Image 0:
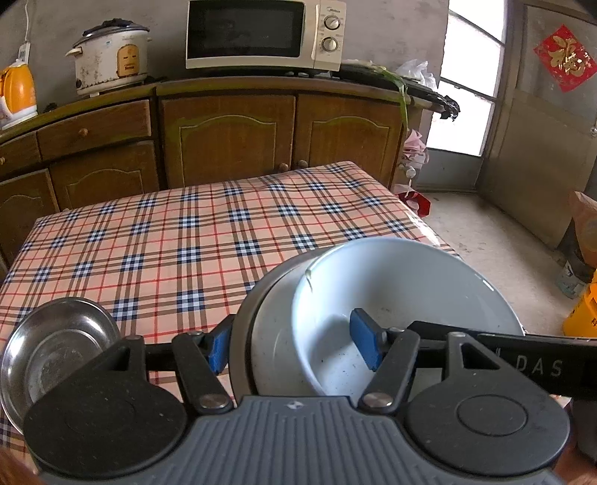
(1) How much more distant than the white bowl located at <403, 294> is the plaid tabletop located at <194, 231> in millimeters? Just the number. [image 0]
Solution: 318
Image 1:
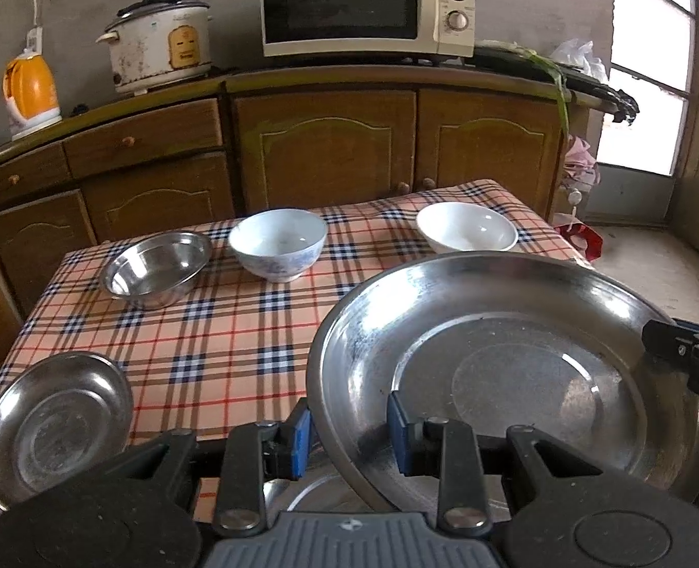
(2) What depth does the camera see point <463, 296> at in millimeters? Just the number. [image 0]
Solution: 147
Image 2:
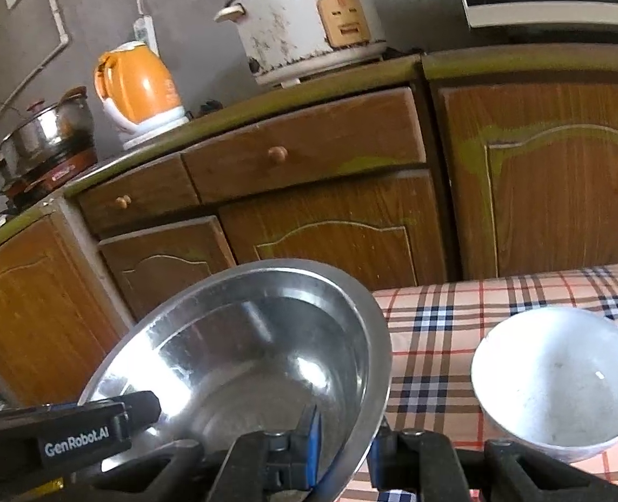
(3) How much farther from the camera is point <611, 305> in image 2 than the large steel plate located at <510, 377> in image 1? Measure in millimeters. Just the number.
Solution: 138
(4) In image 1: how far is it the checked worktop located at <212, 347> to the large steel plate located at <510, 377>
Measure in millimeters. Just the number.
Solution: 333
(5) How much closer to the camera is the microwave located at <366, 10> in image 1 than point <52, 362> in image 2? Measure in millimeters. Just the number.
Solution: 207
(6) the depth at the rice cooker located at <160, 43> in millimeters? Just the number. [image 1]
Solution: 690
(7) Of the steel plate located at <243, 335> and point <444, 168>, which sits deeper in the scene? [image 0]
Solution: point <444, 168>
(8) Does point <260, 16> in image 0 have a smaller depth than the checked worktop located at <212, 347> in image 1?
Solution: no
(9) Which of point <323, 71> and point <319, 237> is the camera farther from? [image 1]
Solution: point <323, 71>
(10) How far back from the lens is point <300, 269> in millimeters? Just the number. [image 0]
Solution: 137
